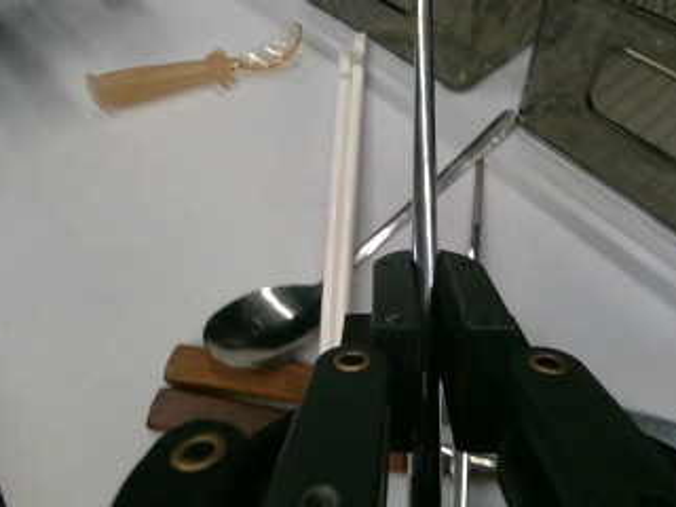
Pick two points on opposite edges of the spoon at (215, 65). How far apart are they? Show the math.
Actual size: about 12.5 cm
Edge pixels: (92, 96), (299, 44)
Size in pixels = sqrt((299 - 92)^2 + (96 - 44)^2) = 213 px
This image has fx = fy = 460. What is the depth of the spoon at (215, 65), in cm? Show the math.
Depth = focal length * actual size / size in pixels = 460 * 12.5 / 213 = 27.0 cm
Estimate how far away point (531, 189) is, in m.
0.213
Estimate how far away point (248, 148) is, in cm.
24.4
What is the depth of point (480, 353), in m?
0.073
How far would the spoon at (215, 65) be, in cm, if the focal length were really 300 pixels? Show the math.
Depth = focal length * actual size / size in pixels = 300 * 12.5 / 213 = 17.6 cm
